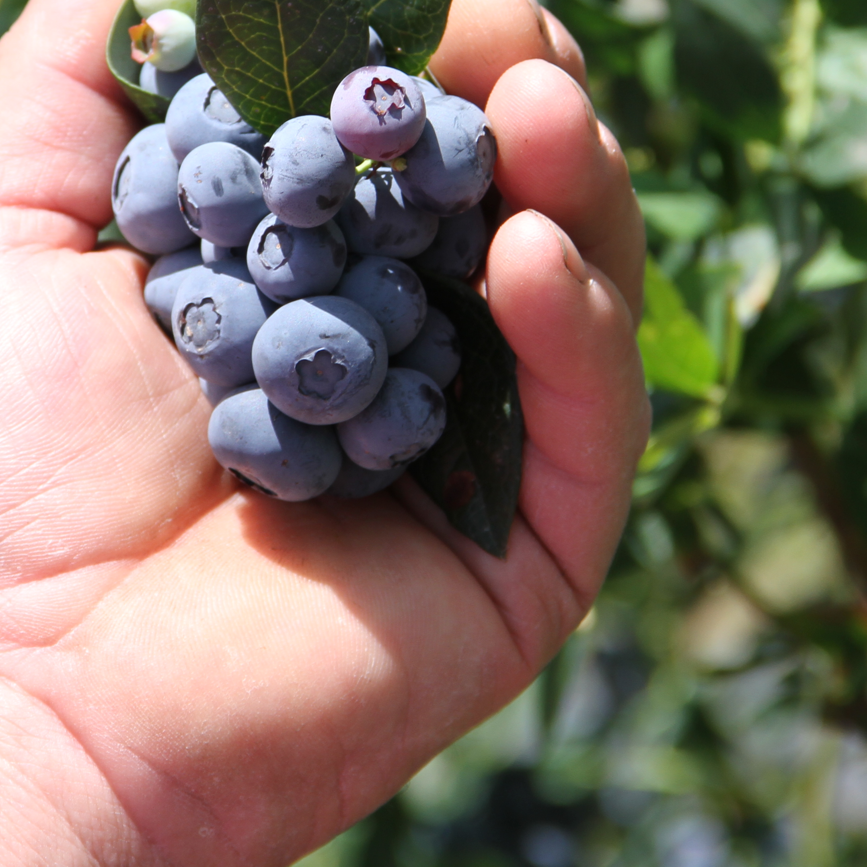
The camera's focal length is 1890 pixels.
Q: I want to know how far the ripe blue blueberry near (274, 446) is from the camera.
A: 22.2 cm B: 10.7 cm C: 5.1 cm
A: A
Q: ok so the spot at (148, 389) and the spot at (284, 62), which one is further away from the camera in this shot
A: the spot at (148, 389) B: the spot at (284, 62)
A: A
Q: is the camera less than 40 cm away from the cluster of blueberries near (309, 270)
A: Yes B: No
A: A
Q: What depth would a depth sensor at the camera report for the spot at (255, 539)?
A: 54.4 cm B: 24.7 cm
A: B
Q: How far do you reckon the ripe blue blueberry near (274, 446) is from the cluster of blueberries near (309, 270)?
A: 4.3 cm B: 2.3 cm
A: B
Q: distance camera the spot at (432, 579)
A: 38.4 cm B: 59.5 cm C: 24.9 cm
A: C
